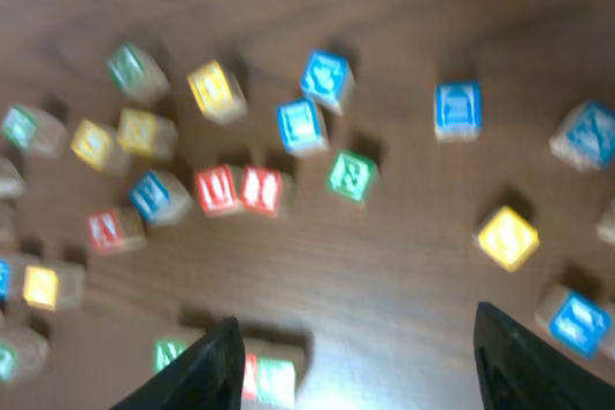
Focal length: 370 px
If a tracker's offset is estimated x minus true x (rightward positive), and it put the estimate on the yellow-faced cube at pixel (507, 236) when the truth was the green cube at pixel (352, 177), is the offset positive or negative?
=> positive
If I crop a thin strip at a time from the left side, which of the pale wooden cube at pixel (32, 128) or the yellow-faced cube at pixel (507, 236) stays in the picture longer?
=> the yellow-faced cube
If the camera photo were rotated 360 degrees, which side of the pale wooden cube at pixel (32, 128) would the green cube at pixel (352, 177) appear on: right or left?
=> right
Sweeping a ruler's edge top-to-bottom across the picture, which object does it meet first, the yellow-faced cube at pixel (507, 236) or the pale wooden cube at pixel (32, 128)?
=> the pale wooden cube
